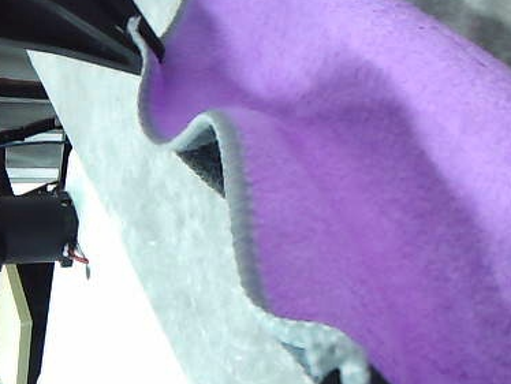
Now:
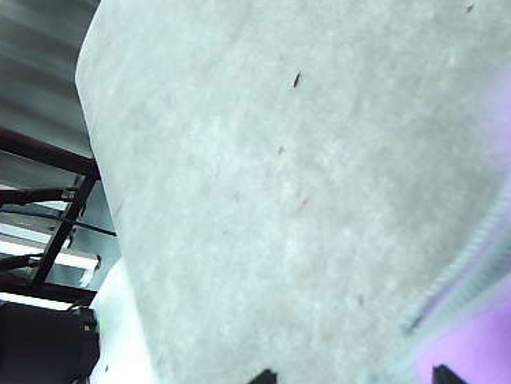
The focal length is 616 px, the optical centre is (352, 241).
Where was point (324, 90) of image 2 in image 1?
out of view
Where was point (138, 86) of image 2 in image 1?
hidden
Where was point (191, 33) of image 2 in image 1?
out of view
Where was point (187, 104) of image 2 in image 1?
hidden
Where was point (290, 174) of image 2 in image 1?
hidden
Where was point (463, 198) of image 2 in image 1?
hidden
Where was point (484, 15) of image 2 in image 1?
out of view
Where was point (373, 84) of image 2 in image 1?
out of view
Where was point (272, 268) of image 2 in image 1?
hidden
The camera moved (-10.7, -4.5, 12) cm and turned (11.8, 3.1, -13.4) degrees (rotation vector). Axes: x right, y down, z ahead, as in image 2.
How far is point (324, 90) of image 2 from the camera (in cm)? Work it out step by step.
Match in image 1: out of view, so can't triangulate
Depth by eye ≈ 29.7 cm
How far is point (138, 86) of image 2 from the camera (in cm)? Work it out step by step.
Match in image 1: hidden, so can't triangulate
Depth by eye ≈ 51.3 cm
